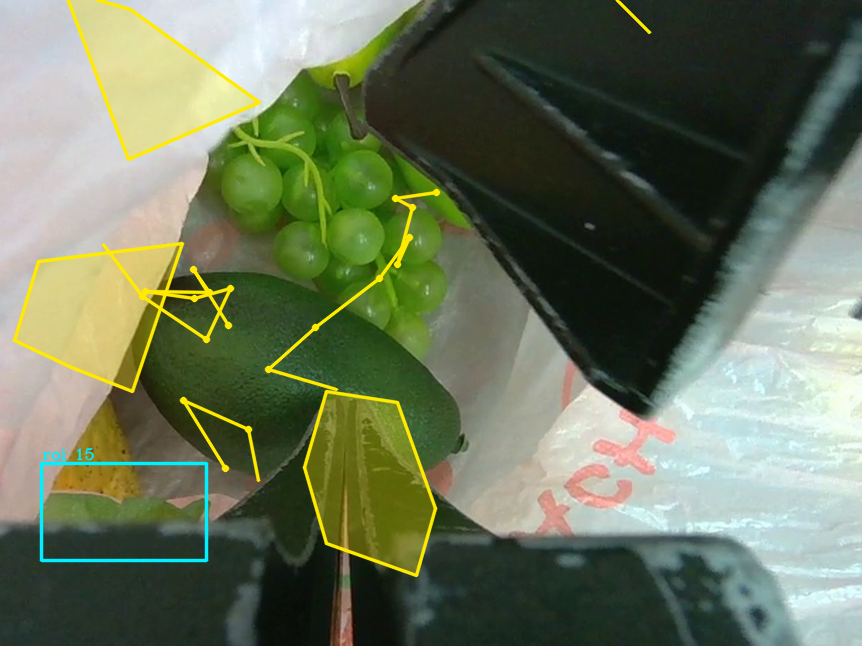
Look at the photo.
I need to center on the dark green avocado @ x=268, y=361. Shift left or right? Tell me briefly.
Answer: left
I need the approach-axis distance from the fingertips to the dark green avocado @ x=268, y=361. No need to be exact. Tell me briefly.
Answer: 0.01 metres from the fingertips.
